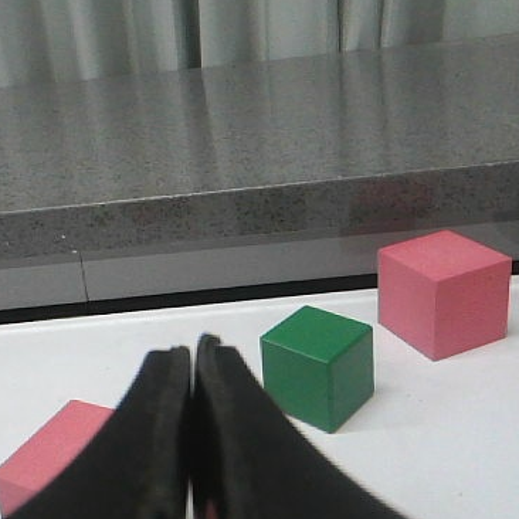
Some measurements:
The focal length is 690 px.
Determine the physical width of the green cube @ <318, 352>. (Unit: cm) 6.5 centimetres
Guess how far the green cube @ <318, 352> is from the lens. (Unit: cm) 39.8 centimetres
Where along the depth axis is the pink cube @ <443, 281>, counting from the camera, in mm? 441 millimetres
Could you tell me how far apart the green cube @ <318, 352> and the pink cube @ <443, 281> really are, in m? 0.104 metres
